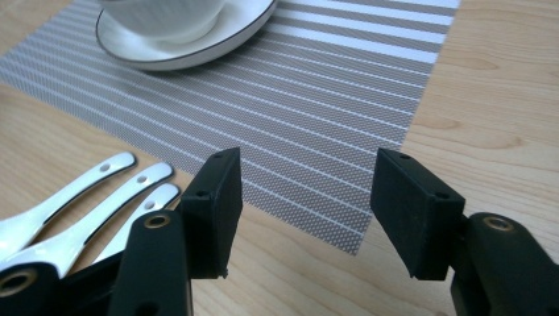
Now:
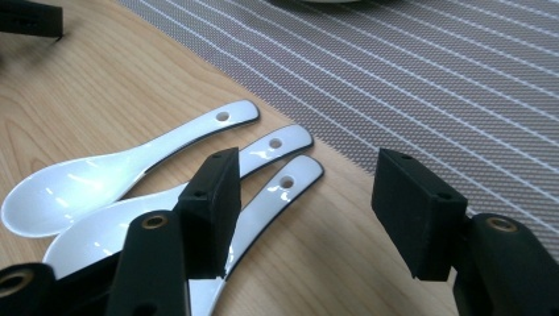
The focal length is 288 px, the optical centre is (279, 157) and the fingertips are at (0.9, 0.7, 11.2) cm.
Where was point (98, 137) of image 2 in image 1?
[7, 206]
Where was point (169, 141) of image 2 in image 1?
[64, 194]
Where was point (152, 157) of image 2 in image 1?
[50, 210]
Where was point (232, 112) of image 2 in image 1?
[113, 163]
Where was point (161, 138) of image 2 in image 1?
[58, 194]
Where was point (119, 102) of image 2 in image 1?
[26, 174]
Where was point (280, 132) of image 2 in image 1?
[147, 170]
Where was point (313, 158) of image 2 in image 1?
[172, 184]
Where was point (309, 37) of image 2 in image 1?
[175, 96]
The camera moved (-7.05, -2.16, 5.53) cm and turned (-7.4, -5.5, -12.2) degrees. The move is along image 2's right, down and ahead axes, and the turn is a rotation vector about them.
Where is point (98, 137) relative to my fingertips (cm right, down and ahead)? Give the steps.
Same point in image 1: (7, 206)
Lens distortion: small
With the camera's turn undone = (7, 206) rotated by (7.4, 5.5, 12.2) degrees = (55, 115)
Shift in x = 55 − 98 = -43 px
Pixels from centre = 55 − 279 = -224 px
Depth = (focal length × move right − pixels from centre × move ahead) / shift = (288 × (-7.05) − (-224) × 5.53) / (-43) = (-2030.4 − (-1238.72)) / (-43) = -791.68 / (-43) = 18.4 cm
Right of the camera = (x − centre x) × depth / focal length = (98 − 279) × 18.4 / 288 = -11.6 cm
Down from the camera = (y − centre y) × depth / focal length = (137 − 157) × 18.4 / 288 = -1.3 cm
Offset = (right, down, depth) − fingertips = (-11.6, -1.3, 18.4) − (0.9, 0.7, 11.2) = (-12.5, -2.0, 7.2) cm
Would the fingertips close on that exact spot? no
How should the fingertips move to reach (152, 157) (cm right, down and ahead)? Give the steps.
Same point in image 1: (50, 210)
Lens distortion: small
With the camera's turn undone = (50, 210) rotated by (7.4, 5.5, 12.2) degrees = (91, 127)
Shift in x = 91 − 152 = -61 px
Pixels from centre = 91 − 279 = -188 px
Depth = (focal length × move right − pixels from centre × move ahead) / shift = (288 × (-7.05) − (-188) × 5.53) / (-61) = (-2030.4 − (-1039.64)) / (-61) = -990.76 / (-61) = 16.2 cm
Right of the camera = (x − centre x) × depth / focal length = (152 − 279) × 16.2 / 288 = -7.1 cm
Down from the camera = (y − centre y) × depth / focal length = (157 − 157) × 16.2 / 288 = 0.0 cm
Offset = (right, down, depth) − fingertips = (-7.1, 0.0, 16.2) − (0.9, 0.7, 11.2) = (-8.0, -0.7, 5.0) cm
Would the fingertips close on that exact spot? no
